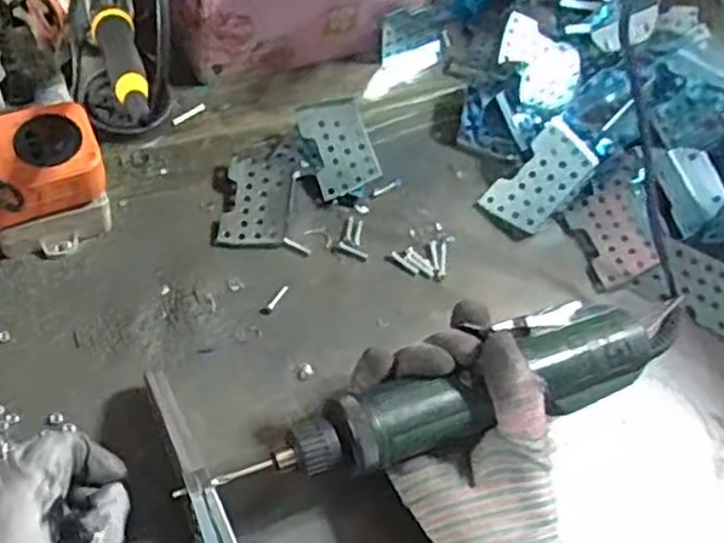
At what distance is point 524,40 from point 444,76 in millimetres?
64

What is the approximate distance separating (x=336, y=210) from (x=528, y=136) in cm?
15.6

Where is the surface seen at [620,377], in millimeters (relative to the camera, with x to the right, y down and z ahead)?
(139, 61, 451)

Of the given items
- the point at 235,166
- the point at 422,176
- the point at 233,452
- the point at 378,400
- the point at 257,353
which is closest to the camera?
the point at 378,400

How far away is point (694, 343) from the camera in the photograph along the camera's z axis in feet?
1.827

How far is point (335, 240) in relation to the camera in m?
0.535

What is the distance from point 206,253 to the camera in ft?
1.644

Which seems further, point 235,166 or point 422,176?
point 422,176

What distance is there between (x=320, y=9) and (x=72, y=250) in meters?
0.262

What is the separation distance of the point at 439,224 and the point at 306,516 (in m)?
0.239

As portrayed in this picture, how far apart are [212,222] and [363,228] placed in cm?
10.7

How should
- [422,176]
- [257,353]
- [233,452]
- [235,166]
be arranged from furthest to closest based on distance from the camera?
[422,176], [235,166], [257,353], [233,452]

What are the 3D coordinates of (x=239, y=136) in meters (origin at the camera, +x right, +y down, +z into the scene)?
(-0.095, -0.102, 0.576)

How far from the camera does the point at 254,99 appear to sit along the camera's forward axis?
2.035ft

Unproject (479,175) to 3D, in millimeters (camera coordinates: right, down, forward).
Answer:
(83, -70, 603)

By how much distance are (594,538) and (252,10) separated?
0.493 m

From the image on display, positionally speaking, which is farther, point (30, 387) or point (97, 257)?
point (97, 257)

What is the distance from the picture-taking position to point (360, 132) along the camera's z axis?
0.565m

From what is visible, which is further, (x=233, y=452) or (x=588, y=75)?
(x=588, y=75)

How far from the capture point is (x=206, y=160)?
54.8 centimetres

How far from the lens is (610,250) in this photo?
581 millimetres

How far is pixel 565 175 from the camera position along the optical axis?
1.893 ft

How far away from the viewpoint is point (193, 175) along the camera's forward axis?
0.538 metres
